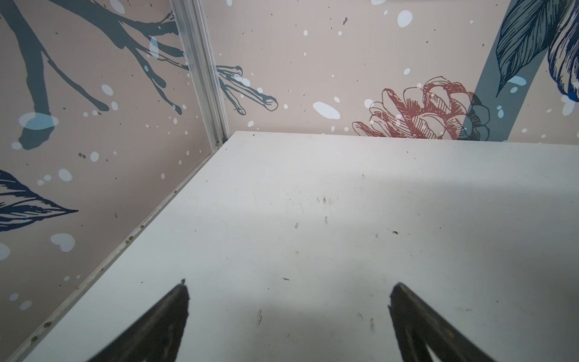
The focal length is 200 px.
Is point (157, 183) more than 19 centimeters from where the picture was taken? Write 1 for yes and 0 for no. 1
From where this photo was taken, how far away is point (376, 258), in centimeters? Depth: 22.4 centimeters.
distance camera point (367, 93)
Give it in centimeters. Point (367, 93) sits about 42.8 centimeters away.
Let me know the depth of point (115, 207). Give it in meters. Estimated at 0.306 meters.
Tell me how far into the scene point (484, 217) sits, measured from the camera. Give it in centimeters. Depth: 25.9 centimeters.
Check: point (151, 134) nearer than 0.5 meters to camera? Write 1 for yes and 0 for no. 1
